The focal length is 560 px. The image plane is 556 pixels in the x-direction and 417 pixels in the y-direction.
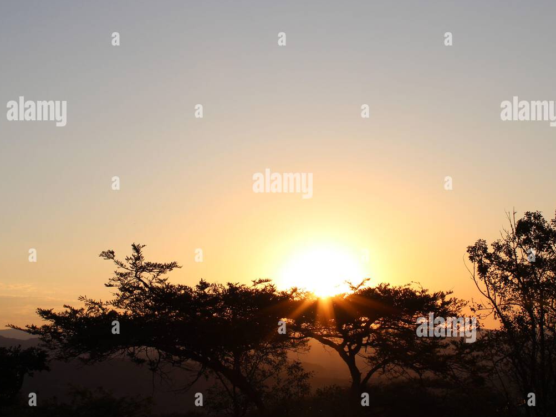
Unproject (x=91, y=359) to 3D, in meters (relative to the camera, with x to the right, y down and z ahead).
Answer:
(-10.92, 8.83, 32.58)

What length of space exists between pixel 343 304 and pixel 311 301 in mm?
1985

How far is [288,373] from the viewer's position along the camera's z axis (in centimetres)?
3307

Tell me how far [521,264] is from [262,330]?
1645cm

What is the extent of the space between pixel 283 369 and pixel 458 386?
34.0 feet

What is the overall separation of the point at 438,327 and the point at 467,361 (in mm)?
2939

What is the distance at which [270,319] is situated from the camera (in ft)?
110

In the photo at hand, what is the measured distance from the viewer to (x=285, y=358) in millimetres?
34104

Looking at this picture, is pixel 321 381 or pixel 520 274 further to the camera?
pixel 321 381

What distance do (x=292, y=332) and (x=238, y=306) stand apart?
157 inches

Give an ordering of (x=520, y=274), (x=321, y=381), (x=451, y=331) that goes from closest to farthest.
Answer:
1. (x=520, y=274)
2. (x=451, y=331)
3. (x=321, y=381)

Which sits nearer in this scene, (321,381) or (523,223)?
(523,223)

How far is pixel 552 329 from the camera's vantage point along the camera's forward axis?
20.0 m

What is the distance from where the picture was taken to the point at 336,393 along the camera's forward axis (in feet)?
106

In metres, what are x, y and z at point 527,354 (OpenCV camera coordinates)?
(9.18, 5.36, 20.40)

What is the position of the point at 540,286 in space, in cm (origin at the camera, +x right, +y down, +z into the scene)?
(987, 295, 2080)

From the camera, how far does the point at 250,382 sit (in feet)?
107

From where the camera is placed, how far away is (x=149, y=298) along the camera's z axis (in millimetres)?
33806

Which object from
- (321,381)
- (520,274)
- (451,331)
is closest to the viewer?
(520,274)

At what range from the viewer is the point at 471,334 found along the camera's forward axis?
25.1 meters

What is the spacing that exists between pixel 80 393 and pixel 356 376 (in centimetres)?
1678

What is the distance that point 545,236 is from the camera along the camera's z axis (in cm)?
2174
